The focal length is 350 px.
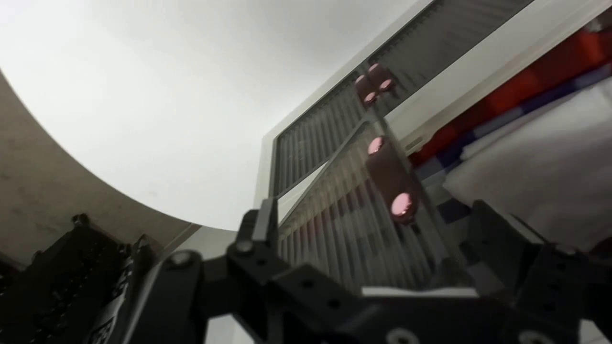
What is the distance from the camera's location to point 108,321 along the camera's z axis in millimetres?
1524

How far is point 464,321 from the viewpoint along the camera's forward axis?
87mm

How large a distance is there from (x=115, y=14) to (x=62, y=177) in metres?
1.373

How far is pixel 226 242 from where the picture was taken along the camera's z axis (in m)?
1.364

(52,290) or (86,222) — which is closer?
(52,290)

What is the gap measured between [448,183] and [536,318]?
296mm

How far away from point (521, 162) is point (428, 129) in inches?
3.58

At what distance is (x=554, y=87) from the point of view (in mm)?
324

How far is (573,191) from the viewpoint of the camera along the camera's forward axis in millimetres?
327

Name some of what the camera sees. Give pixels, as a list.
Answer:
- handle (391,184)

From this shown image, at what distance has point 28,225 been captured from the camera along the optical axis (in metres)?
1.767

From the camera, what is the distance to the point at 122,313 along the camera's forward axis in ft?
5.008

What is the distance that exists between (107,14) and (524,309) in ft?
2.236

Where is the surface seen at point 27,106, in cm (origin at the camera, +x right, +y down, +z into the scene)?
(-51.7, -12.3, 65.5)

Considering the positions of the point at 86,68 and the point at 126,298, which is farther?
the point at 126,298

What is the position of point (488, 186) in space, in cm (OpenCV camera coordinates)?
(17.9, 1.4, 34.3)

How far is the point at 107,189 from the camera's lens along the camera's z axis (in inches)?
66.00

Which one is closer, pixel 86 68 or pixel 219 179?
pixel 86 68
